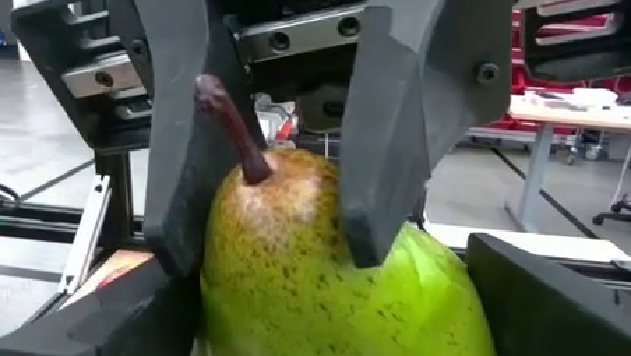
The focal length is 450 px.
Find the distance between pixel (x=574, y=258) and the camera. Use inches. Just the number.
25.5
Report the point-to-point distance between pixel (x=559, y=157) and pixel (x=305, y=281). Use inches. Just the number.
189.6
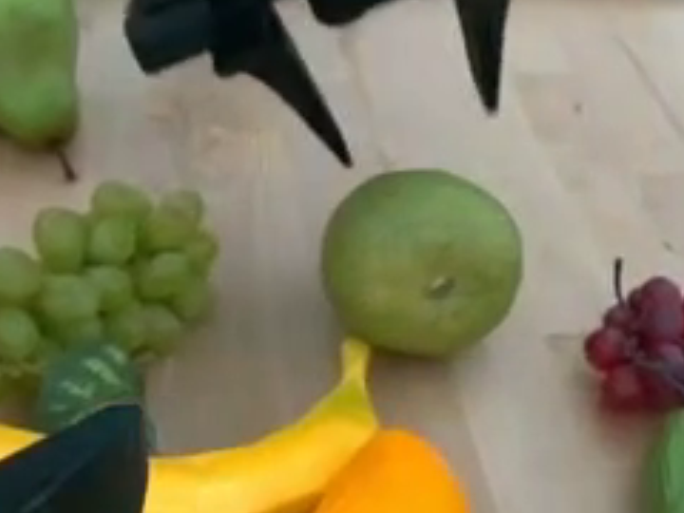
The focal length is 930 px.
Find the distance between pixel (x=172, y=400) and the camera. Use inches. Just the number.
14.0
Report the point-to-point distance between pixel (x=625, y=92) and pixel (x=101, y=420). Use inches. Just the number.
19.6
